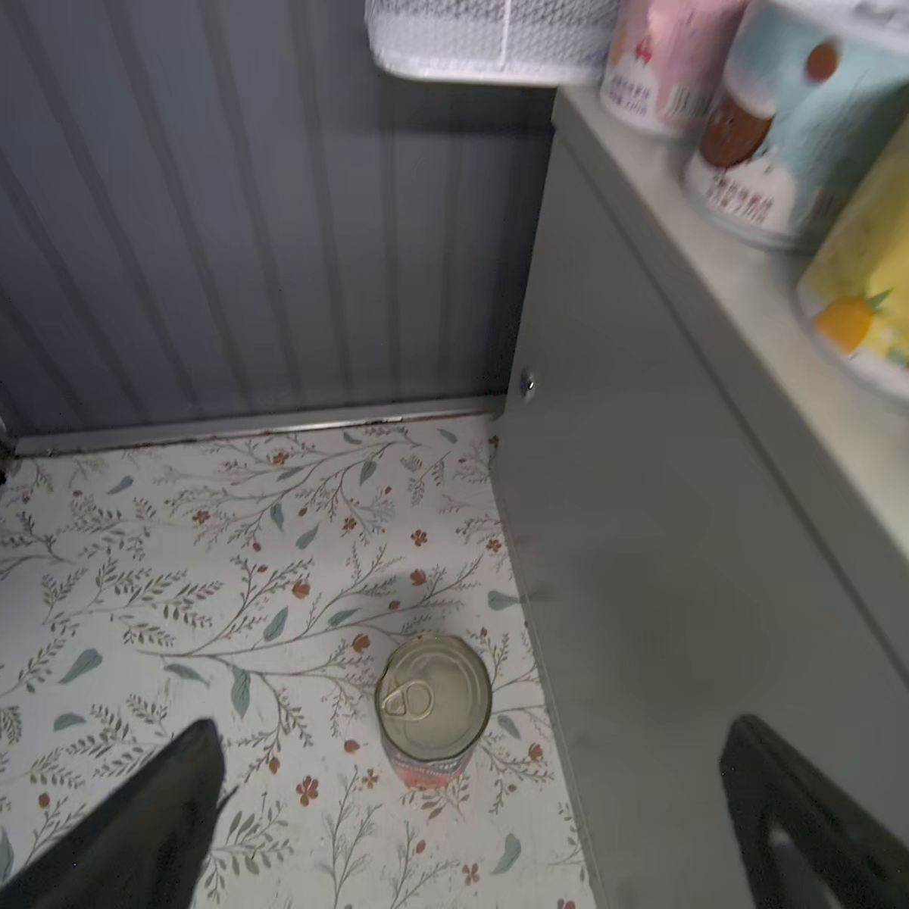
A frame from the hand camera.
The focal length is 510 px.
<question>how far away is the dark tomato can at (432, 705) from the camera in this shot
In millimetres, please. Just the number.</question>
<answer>319</answer>
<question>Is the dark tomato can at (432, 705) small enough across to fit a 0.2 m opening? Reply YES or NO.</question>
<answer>YES</answer>
